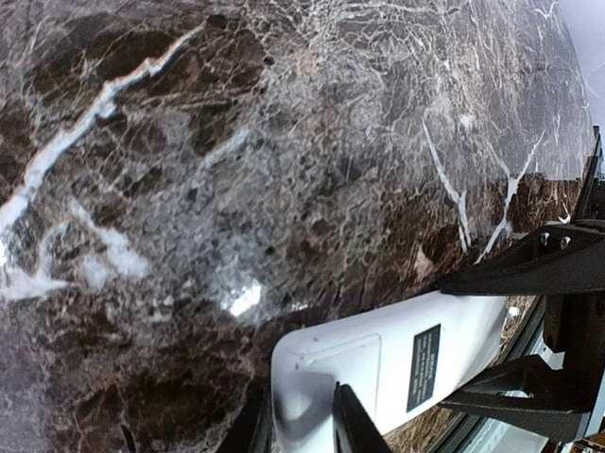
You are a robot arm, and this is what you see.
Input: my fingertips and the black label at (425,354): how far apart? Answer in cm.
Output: Around 5.2 centimetres
